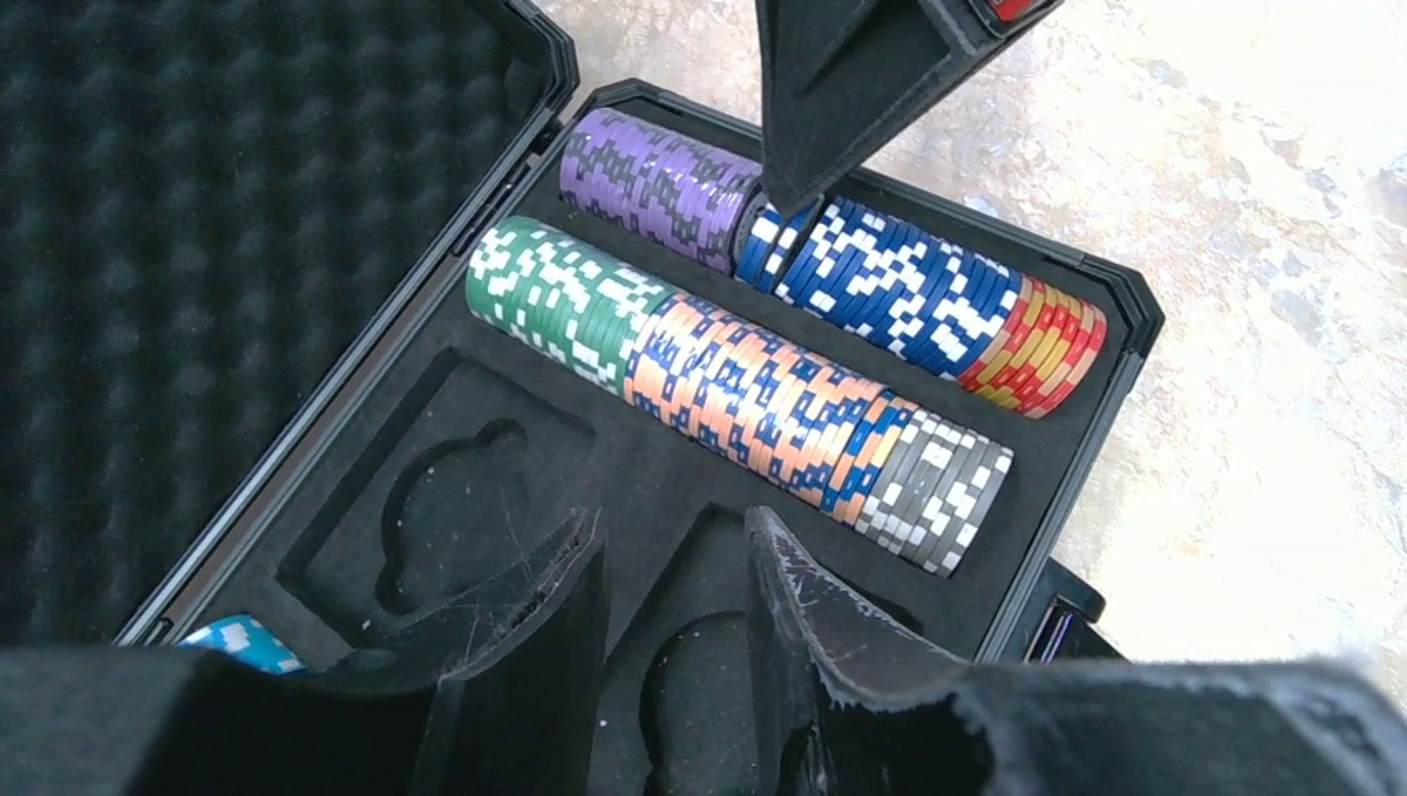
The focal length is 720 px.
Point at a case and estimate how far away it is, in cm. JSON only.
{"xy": [306, 125], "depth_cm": 24.8}
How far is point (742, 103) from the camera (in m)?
0.319
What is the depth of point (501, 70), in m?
0.273
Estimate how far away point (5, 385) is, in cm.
21.7
